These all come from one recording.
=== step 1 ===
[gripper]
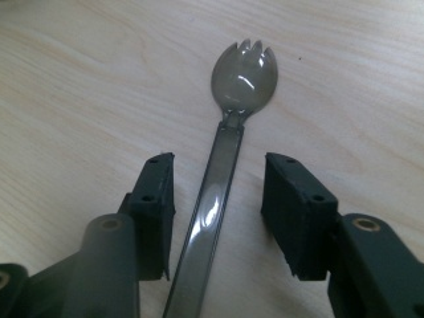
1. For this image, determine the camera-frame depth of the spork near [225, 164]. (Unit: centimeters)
12.7
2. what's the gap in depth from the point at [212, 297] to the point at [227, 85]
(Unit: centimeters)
3.2
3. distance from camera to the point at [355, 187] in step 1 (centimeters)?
12.8
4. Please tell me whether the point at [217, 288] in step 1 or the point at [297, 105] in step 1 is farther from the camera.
point at [297, 105] in step 1
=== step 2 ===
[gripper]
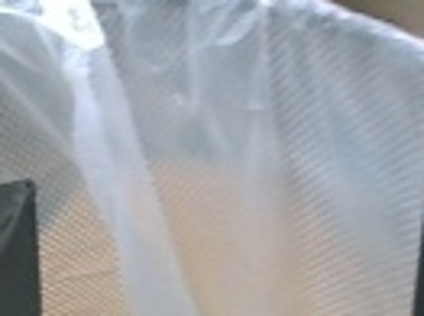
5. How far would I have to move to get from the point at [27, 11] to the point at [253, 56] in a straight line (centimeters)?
8.4
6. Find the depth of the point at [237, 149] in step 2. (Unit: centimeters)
26.8
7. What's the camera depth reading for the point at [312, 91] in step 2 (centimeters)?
24.5
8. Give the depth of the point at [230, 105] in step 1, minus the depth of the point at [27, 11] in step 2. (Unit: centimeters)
-11.5
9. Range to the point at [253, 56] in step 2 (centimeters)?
25.1
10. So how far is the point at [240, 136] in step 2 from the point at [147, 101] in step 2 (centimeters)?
3.9
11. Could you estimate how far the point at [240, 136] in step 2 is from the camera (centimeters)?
26.6
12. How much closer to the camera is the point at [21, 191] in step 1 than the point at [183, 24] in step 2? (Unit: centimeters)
13.2
